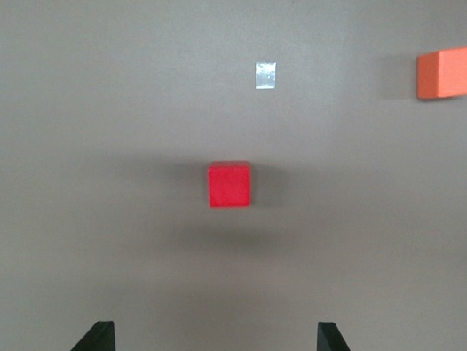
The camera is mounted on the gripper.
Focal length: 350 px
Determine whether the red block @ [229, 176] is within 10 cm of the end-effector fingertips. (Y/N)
N
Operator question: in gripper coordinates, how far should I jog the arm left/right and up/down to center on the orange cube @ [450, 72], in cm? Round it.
24 cm right and 18 cm up
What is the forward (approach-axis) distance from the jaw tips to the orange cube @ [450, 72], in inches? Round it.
9 in
